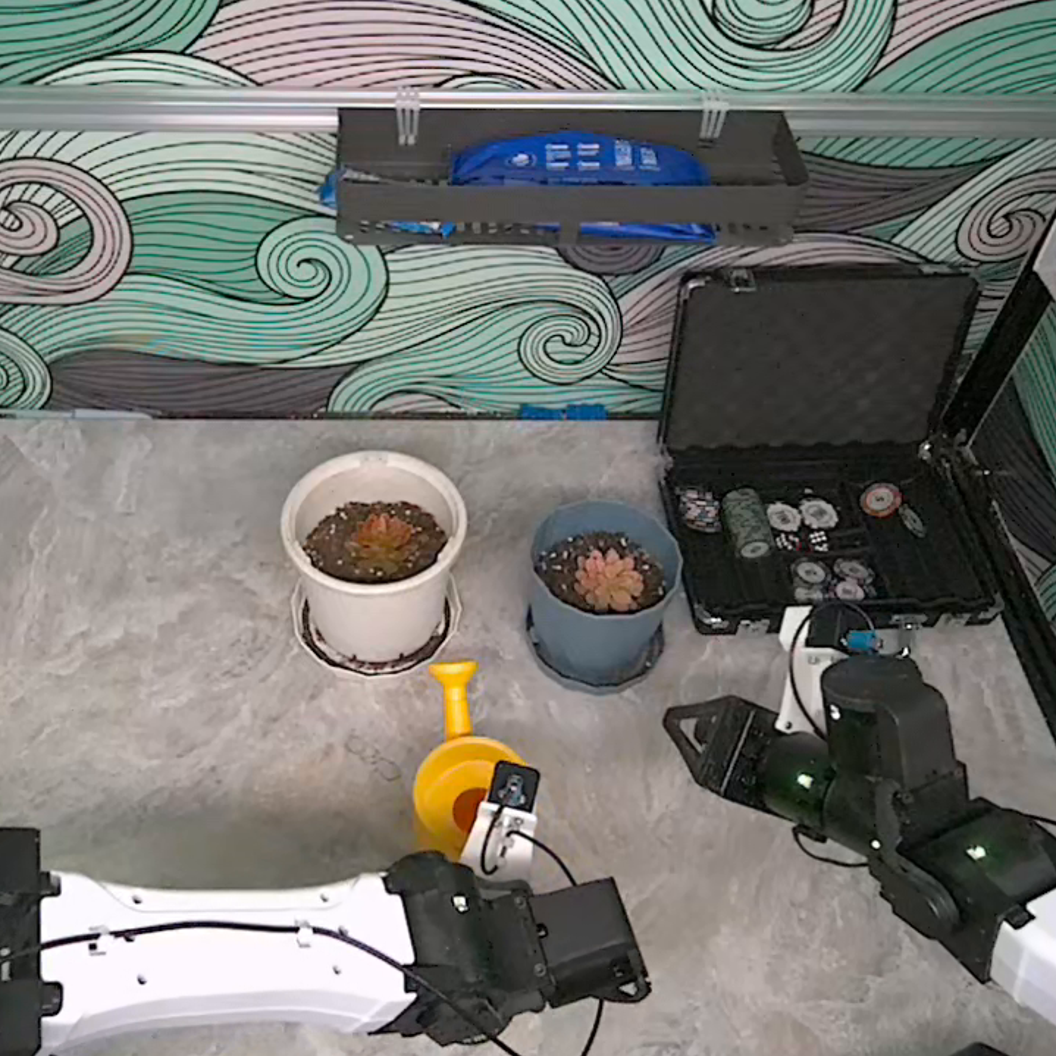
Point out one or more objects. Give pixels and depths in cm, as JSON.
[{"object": "white flower pot", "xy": [375, 541], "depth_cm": 98.0}, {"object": "blue-grey pot saucer", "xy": [654, 658], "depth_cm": 102.1}, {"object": "black tool case", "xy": [802, 473], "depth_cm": 113.8}, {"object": "pink succulent", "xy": [597, 570], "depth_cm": 96.5}, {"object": "blue-grey flower pot", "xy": [589, 649], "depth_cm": 98.2}, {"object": "red-green succulent", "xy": [376, 542], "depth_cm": 98.0}]
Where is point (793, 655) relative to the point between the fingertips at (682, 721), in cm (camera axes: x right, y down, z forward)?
5.4, -6.3, -9.0
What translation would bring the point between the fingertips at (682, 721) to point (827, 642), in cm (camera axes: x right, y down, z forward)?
7.4, -7.3, -9.6
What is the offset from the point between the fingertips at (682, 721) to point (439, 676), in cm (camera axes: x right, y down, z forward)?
-18.4, -2.4, 7.0
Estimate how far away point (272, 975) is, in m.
0.476
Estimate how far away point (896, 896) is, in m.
0.594
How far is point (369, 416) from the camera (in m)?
1.265
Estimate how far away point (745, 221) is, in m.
0.930
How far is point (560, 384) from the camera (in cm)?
124.0
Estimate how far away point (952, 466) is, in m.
1.218
